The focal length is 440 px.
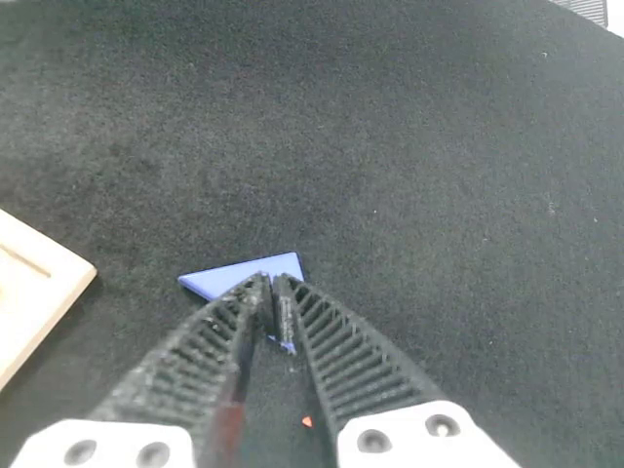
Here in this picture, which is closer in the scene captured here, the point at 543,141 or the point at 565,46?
the point at 543,141

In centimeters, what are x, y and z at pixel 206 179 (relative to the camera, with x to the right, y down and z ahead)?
(-4.5, -2.1, 19.7)

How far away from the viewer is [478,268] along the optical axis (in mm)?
210

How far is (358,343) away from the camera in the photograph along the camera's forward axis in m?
0.103

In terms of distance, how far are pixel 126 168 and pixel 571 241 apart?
8.64 inches

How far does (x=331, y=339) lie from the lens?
0.340ft

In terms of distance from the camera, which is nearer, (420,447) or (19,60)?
(420,447)

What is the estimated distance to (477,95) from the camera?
0.830 ft

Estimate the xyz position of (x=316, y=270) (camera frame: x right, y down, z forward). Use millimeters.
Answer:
(4, 19, 192)

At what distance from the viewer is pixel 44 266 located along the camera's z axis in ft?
0.533

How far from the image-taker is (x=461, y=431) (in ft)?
0.256

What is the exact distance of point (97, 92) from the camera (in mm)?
202

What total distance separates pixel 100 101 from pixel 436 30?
192 millimetres

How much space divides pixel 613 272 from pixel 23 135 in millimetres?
286

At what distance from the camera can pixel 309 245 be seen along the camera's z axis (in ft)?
0.643

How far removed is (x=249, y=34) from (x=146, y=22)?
2.01 inches

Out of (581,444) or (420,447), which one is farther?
(581,444)
